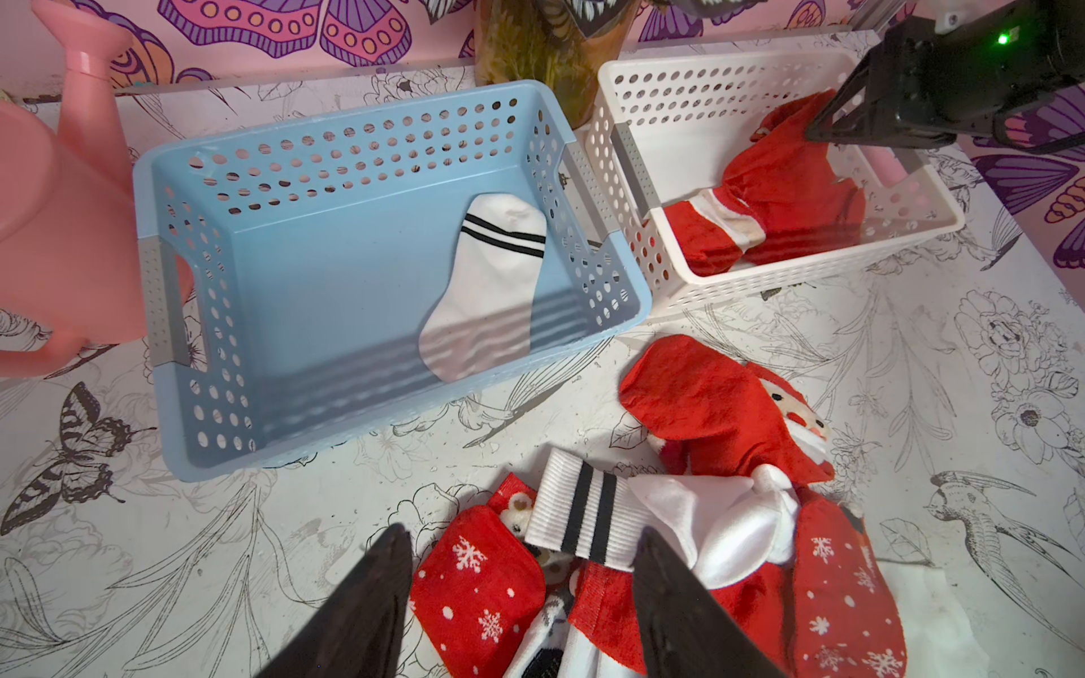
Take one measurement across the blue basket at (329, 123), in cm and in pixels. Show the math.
Physical span ≈ 29.4 cm
Edges: (147, 319), (614, 226)
Apparent span = sqrt((614 - 147)^2 + (319 - 226)^2) = 476 px
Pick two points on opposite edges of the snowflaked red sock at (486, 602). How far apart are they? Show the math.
Physical span ≈ 7.6 cm
Edges: (425, 560), (525, 630)
Apparent span = sqrt((525 - 425)^2 + (630 - 560)^2) = 122 px
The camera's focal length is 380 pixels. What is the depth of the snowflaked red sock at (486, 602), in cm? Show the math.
Depth = focal length * physical span / apparent span = 380 * 7.6 / 122 = 23.7 cm
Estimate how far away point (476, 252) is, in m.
0.34
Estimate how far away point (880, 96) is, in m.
0.27
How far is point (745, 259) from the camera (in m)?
0.38
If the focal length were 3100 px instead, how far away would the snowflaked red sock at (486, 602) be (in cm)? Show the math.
Depth = focal length * physical span / apparent span = 3100 * 7.6 / 122 = 193.1 cm
